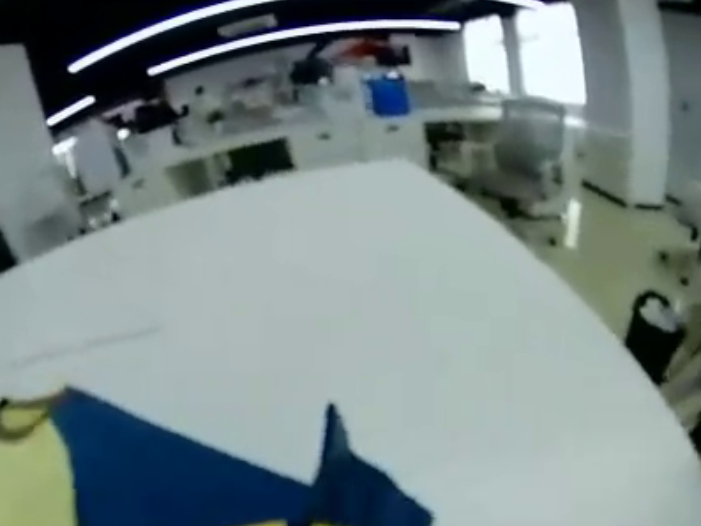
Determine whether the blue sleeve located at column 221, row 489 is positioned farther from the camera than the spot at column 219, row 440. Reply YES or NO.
NO

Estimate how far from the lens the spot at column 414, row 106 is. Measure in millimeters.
Around 2616mm

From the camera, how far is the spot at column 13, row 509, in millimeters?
Around 154mm

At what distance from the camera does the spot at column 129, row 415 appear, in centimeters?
Around 25.3cm

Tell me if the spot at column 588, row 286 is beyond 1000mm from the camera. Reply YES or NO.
YES

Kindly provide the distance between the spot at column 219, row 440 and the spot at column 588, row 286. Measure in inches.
Around 84.0in

